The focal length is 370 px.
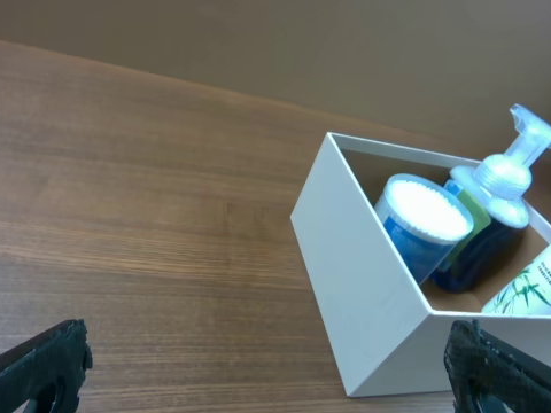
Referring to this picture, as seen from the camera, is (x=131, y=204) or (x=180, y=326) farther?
(x=131, y=204)

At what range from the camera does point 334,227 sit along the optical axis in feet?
0.971

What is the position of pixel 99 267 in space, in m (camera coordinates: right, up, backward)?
(-0.130, -0.045, -0.272)

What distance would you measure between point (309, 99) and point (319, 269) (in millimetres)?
386

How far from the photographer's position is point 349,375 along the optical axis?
0.839ft

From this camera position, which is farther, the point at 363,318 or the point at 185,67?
the point at 185,67

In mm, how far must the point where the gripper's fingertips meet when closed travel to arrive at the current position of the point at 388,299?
149

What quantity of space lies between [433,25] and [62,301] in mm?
606

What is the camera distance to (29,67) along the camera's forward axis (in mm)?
457

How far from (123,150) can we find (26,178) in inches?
3.78

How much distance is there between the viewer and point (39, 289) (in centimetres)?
24.5

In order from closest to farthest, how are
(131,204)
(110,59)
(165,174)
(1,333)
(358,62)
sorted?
(1,333) → (131,204) → (165,174) → (110,59) → (358,62)

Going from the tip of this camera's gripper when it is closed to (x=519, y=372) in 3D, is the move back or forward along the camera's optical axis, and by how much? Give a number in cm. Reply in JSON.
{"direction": "back", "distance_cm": 2.6}

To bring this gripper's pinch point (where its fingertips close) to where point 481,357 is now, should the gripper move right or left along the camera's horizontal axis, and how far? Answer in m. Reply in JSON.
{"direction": "right", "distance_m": 0.047}

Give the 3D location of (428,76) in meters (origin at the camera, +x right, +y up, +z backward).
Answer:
(0.256, 0.218, -0.625)

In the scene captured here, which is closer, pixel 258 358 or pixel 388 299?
pixel 388 299

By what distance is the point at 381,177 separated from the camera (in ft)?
1.219

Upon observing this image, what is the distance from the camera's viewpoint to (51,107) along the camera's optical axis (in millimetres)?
408

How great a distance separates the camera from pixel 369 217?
0.829 ft

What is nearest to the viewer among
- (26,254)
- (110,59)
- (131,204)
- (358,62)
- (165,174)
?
(26,254)

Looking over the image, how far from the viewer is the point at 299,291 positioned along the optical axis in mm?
315

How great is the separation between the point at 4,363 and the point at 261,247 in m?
0.277

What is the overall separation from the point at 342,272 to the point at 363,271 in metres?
0.028

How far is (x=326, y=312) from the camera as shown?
0.965 feet

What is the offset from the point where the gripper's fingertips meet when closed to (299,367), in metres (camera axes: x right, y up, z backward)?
(0.019, -0.080, -0.167)

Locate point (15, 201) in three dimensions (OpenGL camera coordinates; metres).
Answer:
(-0.209, 0.004, -0.294)

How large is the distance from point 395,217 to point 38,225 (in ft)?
0.933
